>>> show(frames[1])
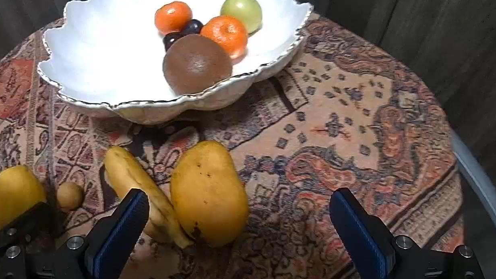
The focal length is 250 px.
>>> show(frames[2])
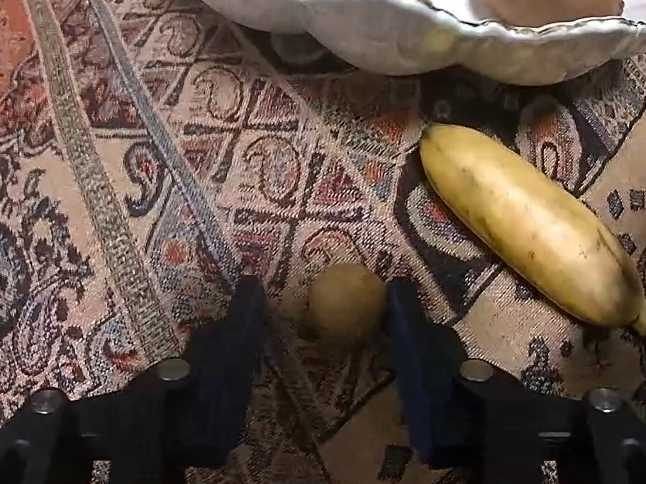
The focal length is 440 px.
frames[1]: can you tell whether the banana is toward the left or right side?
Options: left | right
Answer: left
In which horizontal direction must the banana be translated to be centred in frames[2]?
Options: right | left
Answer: left
